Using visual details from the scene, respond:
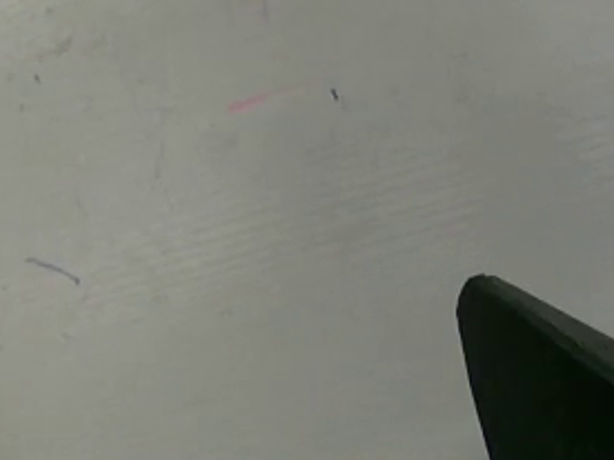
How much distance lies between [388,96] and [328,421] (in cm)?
12.9

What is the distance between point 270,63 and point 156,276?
0.314 ft

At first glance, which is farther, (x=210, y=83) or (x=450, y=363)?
(x=450, y=363)

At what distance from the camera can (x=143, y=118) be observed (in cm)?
32.0

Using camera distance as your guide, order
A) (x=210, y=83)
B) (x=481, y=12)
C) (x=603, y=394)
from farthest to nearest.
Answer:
1. (x=210, y=83)
2. (x=481, y=12)
3. (x=603, y=394)

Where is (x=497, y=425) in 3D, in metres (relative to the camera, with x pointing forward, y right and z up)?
(0.138, 0.028, -0.029)

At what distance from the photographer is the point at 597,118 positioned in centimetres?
29.5

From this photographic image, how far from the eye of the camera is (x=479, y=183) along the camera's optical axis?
308 millimetres

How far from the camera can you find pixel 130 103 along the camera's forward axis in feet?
1.045

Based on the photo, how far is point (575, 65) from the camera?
29.1 cm

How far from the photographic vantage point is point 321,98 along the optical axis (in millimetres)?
307

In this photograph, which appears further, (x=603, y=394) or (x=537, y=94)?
(x=537, y=94)

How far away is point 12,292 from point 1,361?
0.109 feet

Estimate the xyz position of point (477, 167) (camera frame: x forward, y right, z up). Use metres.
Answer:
(0.307, 0.058, 0.022)

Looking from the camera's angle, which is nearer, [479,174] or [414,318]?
[479,174]

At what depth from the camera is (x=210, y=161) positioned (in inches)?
12.65

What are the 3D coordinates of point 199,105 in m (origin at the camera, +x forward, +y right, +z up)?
(0.315, -0.039, 0.045)

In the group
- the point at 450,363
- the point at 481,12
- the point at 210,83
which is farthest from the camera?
the point at 450,363

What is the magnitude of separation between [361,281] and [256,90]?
8.0 centimetres

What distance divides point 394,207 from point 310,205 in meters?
0.030

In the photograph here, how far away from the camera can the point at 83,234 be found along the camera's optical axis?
33.9cm

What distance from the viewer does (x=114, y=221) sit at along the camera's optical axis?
13.20 inches

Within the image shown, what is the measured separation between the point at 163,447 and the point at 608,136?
0.689 ft
